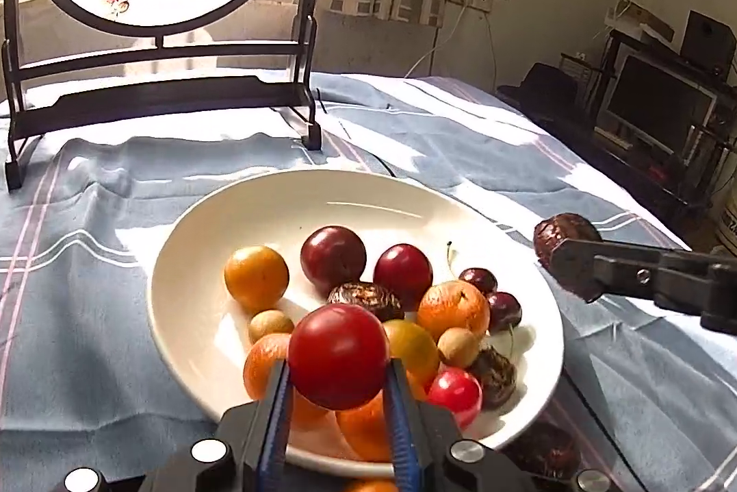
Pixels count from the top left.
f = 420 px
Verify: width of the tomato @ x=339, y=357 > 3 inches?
No
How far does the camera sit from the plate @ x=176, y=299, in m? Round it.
0.23 metres
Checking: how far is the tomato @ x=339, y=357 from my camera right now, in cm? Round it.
11 centimetres
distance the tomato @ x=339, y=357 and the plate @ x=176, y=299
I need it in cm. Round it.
15 centimetres
